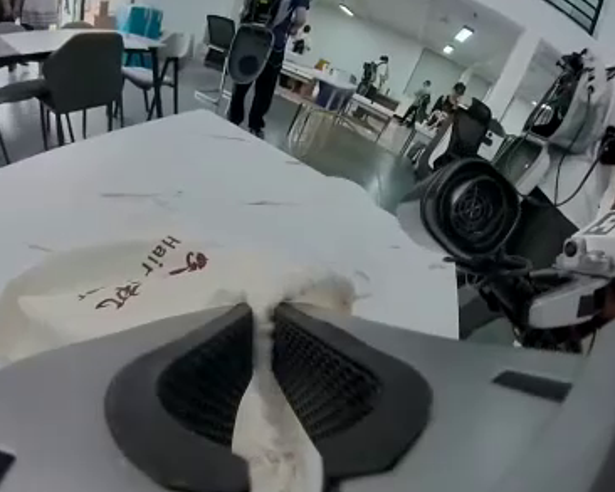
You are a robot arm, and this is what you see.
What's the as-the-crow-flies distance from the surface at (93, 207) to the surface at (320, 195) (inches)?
Approximately 15.4 inches.
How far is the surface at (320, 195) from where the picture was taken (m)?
Estimated at 0.497 meters.
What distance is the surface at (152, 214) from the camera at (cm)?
Approximately 30.4 centimeters.
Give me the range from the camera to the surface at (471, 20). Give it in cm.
The depth is 288.3 centimeters.
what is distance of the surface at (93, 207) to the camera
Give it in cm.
Roughly 26.3 centimeters from the viewpoint.
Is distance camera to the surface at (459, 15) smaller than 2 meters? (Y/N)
N
